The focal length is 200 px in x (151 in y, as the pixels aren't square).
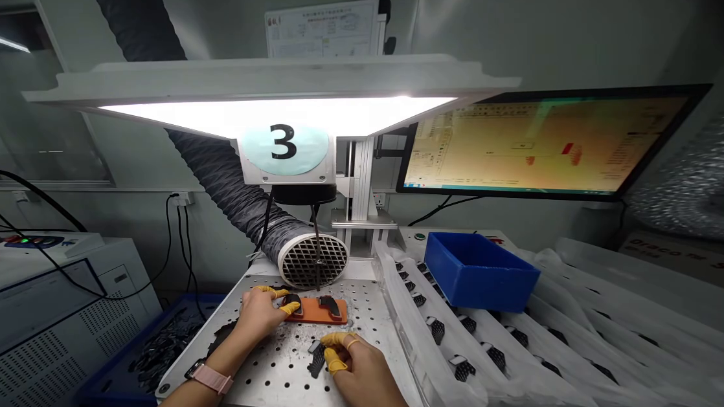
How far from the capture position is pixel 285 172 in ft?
0.644

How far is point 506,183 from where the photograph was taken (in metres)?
0.546

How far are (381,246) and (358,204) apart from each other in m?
0.167

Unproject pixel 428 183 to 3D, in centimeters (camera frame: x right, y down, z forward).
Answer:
(15.0, -6.2, 53.7)

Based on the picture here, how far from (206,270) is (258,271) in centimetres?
97.8

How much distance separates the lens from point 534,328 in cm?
36.3

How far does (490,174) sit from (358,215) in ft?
1.041

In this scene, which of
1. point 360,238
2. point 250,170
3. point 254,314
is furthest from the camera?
point 360,238

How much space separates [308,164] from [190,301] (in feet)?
4.596

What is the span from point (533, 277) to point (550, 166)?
333mm

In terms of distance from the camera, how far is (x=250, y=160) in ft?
0.616

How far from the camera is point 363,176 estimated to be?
0.539m

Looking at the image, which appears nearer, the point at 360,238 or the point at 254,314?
the point at 254,314

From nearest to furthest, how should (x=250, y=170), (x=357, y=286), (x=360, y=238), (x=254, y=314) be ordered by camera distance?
(x=250, y=170)
(x=254, y=314)
(x=357, y=286)
(x=360, y=238)

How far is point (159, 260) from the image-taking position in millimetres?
825

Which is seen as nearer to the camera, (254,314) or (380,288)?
(254,314)

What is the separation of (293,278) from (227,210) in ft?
1.063

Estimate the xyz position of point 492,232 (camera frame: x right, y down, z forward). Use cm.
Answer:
(40.2, 12.5, 76.1)

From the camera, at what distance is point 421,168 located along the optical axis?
1.712 feet

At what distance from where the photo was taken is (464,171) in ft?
1.733

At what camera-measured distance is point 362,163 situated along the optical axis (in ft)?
1.723

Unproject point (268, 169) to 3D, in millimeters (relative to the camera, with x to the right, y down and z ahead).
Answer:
(-95, -47, 193)
